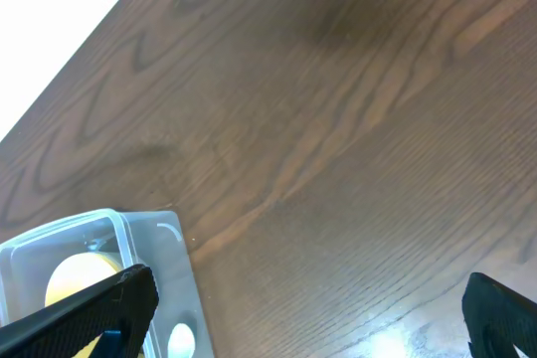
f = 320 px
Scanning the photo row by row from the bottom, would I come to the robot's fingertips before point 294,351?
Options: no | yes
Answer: no
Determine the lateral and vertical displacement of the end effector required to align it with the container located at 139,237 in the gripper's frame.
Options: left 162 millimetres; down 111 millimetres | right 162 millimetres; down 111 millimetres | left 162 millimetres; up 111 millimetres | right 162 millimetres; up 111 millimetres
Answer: left 162 millimetres; down 111 millimetres
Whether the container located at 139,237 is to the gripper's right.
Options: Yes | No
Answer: No
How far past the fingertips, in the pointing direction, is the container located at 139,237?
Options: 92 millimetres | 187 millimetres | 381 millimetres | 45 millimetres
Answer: 187 millimetres
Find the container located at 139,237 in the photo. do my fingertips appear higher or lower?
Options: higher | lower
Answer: lower
